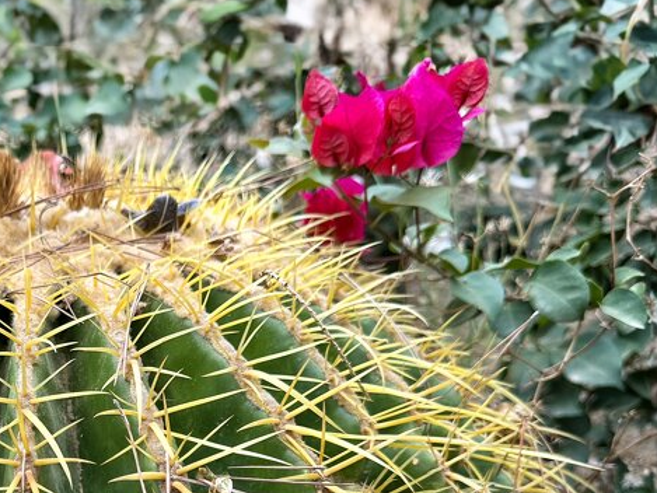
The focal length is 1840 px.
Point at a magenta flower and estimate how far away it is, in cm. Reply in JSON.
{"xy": [394, 118], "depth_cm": 87.6}
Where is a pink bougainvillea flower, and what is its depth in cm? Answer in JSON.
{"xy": [422, 123], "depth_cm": 87.5}
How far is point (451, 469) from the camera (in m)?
0.78
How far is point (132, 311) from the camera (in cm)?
73.7
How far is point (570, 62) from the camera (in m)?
1.07
